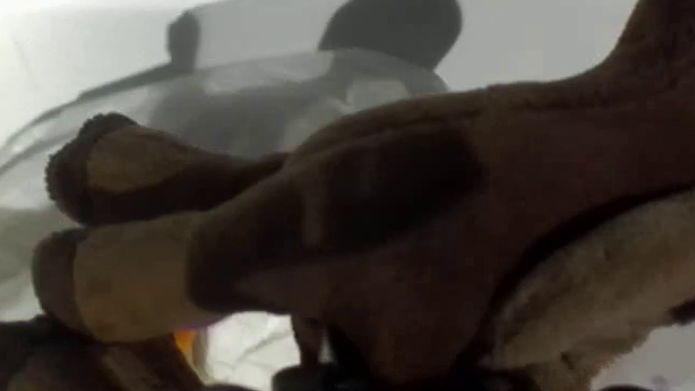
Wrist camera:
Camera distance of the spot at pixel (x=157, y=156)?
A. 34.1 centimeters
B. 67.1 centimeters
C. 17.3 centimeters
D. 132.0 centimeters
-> C
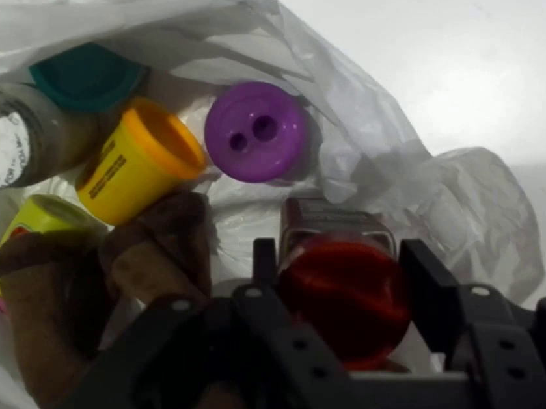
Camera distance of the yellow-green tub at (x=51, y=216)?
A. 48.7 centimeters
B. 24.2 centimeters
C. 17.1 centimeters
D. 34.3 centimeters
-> B
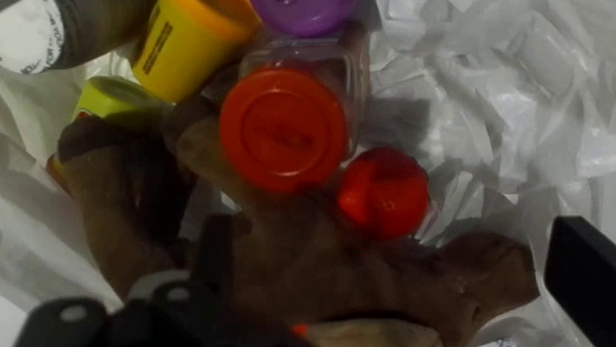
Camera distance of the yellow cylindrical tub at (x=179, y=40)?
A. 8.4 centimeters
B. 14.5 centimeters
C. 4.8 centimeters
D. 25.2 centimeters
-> D
